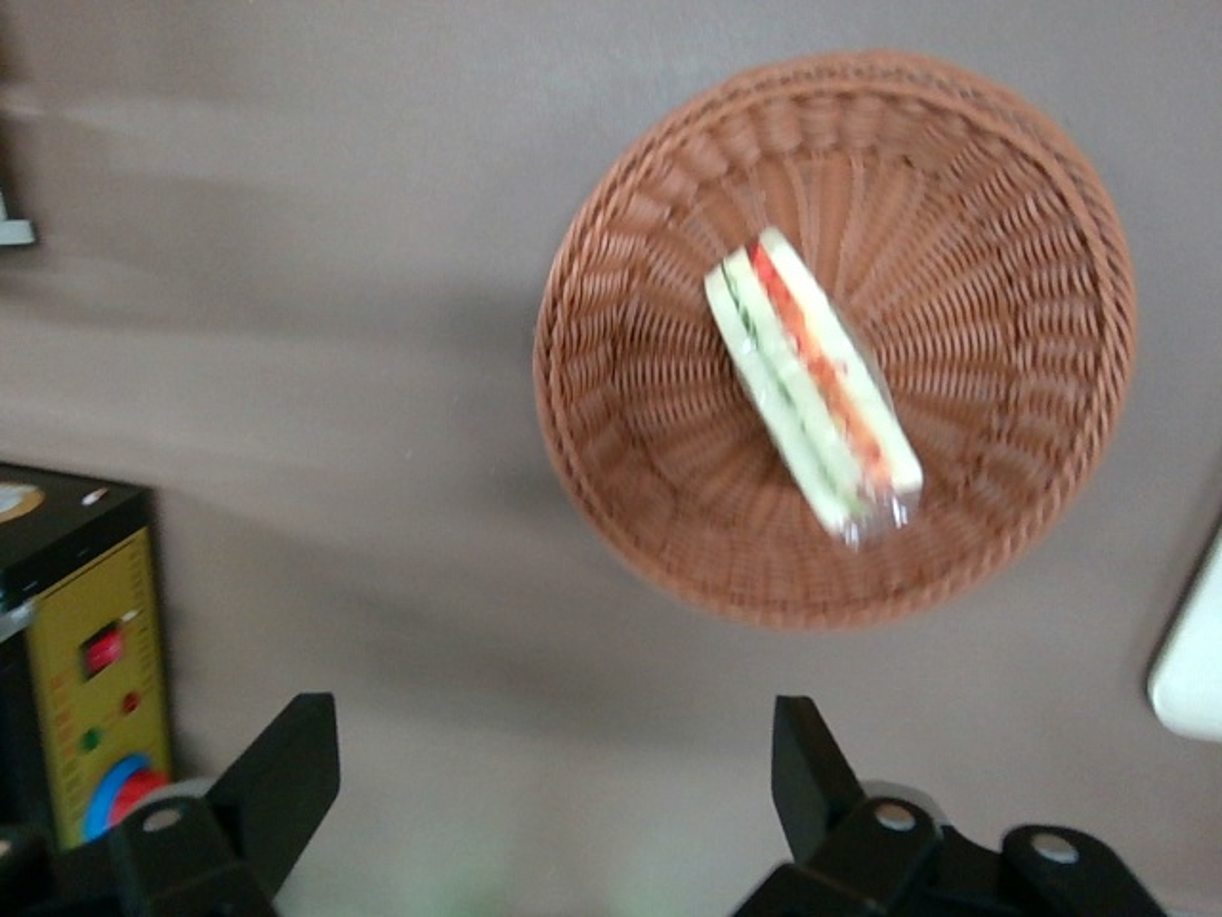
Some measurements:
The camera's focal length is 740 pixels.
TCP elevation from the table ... 29 cm.
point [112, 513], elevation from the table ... 4 cm.
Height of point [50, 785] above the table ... 12 cm.
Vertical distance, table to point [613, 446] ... 2 cm.
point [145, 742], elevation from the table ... 4 cm.
